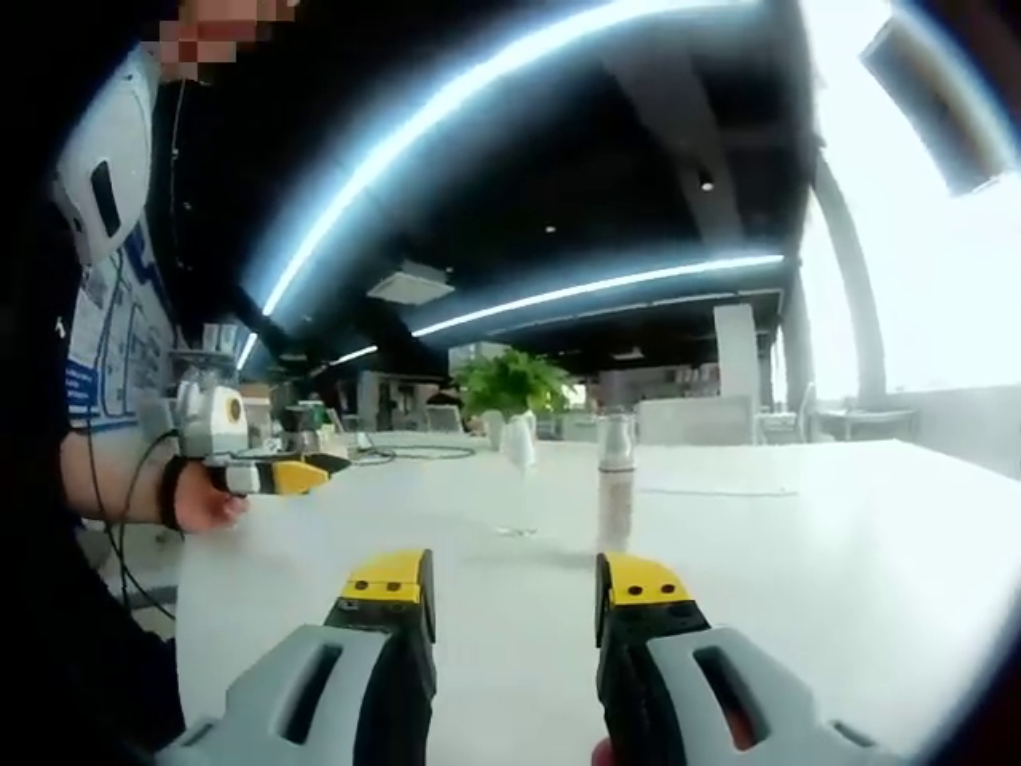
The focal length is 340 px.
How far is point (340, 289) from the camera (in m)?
3.910
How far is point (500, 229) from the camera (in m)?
3.080
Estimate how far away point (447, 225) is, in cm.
299.3
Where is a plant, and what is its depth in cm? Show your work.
Pixel: (516, 382)
Opposite edges: (461, 388), (566, 375)
Size in the image = √((566 − 461)² + (388 − 375)²) = 106 px
Real size ≈ 31.6 cm
Distance = focal length × real size / size in the image = 340 × 31.6 / 106 = 101.4 cm
